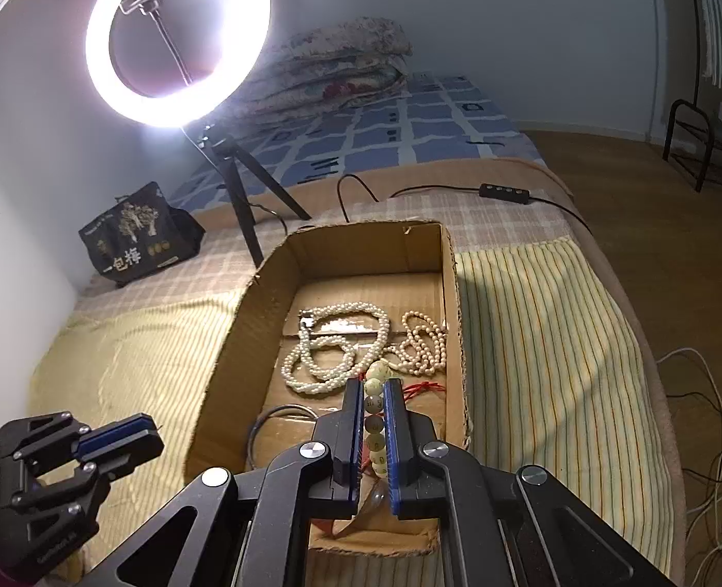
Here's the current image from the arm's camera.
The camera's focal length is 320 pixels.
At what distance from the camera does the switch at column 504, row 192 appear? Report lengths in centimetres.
around 38.2 centimetres
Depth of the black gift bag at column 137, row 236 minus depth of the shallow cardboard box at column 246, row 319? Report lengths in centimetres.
around 18.1 centimetres
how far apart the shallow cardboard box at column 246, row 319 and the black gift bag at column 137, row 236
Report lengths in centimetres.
around 36.2 centimetres
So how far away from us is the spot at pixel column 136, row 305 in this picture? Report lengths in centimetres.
around 43.8 centimetres
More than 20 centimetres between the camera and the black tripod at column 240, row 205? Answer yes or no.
yes
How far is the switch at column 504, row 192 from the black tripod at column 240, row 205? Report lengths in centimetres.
around 34.9 centimetres
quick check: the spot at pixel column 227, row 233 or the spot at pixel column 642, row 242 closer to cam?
the spot at pixel column 227, row 233
